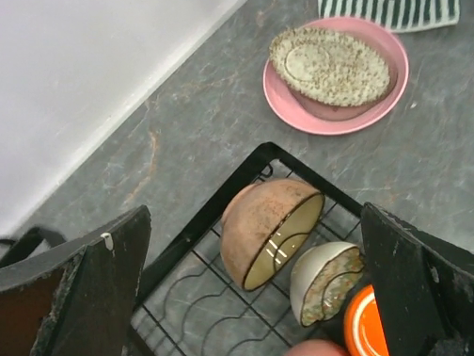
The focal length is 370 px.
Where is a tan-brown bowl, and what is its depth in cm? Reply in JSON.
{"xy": [269, 218], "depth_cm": 33.4}
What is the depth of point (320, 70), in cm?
52.1
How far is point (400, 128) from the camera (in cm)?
48.6
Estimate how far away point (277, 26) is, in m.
0.609
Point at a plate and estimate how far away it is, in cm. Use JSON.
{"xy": [284, 105], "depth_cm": 51.6}
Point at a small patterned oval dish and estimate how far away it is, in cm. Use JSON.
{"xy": [336, 72], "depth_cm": 51.8}
